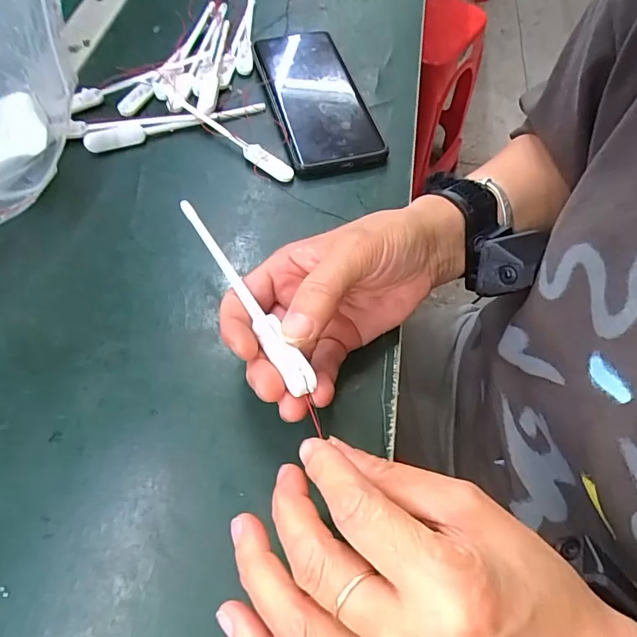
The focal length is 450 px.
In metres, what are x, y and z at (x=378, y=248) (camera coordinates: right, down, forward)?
(0.031, -0.036, 0.230)

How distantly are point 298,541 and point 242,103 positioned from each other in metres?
0.343

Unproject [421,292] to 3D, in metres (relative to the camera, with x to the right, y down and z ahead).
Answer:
(0.062, -0.016, 0.272)

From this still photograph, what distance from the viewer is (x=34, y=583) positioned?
0.215 metres

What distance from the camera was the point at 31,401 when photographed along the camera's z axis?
0.258 m

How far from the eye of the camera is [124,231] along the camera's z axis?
0.319 metres

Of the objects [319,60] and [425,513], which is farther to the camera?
[319,60]

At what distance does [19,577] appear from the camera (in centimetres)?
21.6

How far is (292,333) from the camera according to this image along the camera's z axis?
211 millimetres

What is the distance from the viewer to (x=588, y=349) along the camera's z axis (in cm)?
23.7

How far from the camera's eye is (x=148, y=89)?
0.378 meters

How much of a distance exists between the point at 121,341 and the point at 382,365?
16.1 centimetres

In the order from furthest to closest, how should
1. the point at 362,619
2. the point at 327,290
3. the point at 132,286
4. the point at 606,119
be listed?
the point at 132,286 > the point at 606,119 > the point at 327,290 > the point at 362,619

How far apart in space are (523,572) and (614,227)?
0.162m

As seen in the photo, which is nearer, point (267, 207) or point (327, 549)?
point (327, 549)

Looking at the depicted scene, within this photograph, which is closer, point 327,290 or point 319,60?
point 327,290

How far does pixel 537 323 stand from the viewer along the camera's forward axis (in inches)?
10.46

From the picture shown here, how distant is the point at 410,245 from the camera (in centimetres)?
24.5

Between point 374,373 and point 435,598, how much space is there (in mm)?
146

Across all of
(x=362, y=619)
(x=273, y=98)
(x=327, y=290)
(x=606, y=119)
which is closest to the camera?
(x=362, y=619)

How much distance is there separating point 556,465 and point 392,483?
179mm

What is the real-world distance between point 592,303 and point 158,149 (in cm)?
32.1

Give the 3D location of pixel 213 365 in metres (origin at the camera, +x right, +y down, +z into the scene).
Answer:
(-0.064, 0.029, 0.272)
